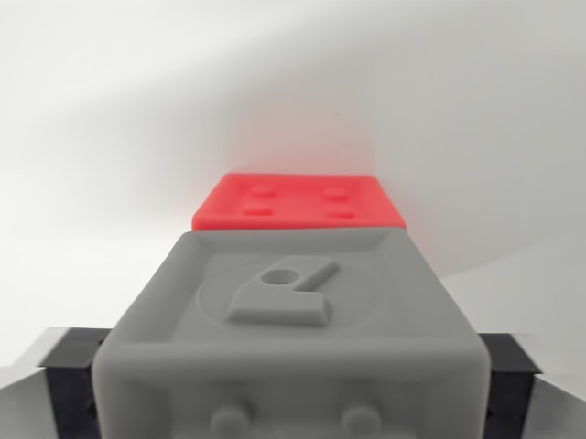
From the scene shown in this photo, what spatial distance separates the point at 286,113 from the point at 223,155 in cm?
2.6

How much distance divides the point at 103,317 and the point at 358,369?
5.65 inches

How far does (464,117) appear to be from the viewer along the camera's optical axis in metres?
0.16

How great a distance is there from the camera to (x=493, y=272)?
175 mm

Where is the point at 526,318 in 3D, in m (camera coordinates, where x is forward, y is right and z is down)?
(0.180, 0.087, 0.038)

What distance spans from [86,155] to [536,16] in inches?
6.18

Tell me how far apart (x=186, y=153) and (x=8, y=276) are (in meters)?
0.09

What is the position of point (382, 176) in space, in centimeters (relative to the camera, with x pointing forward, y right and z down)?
(16.5, 2.9, -1.6)

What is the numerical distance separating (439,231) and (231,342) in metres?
0.12

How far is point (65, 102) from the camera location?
6.25 inches

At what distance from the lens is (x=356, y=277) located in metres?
0.09

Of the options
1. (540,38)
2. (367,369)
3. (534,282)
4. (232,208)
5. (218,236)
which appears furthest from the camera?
(534,282)

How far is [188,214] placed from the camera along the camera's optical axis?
170 mm

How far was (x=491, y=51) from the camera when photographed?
0.15 m

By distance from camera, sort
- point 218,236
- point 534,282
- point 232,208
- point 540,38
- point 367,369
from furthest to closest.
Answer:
point 534,282
point 540,38
point 232,208
point 218,236
point 367,369

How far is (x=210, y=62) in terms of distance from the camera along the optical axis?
0.507 feet

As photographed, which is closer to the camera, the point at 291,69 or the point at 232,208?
the point at 232,208

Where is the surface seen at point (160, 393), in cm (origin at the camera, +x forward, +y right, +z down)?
(6.9, -2.1, 2.5)

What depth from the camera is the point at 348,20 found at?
5.92 inches

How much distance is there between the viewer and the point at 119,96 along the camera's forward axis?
15.8 cm

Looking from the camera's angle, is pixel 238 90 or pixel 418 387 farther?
pixel 238 90

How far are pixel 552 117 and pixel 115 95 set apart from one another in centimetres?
14.8
